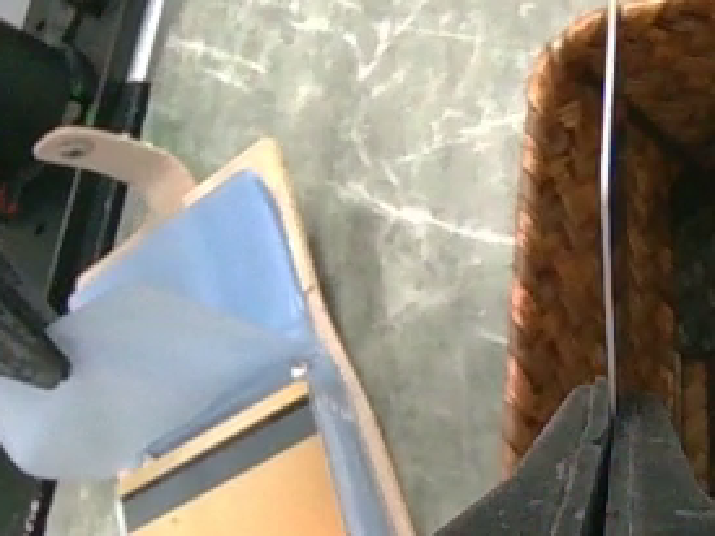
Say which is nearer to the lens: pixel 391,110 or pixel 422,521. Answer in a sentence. Pixel 422,521 is closer to the camera.
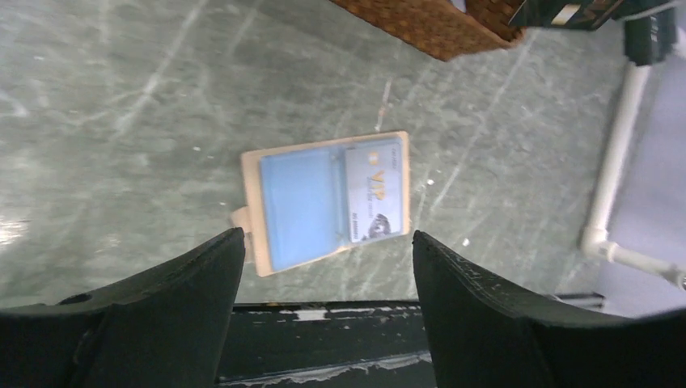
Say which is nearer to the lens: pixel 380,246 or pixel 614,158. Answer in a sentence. Pixel 380,246 is closer to the camera.
